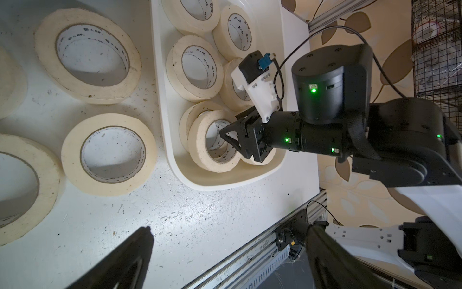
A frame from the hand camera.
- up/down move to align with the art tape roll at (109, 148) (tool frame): 4 centimetres down.
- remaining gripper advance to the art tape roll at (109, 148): 17 centimetres.
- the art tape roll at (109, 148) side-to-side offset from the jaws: 20 centimetres to the left.
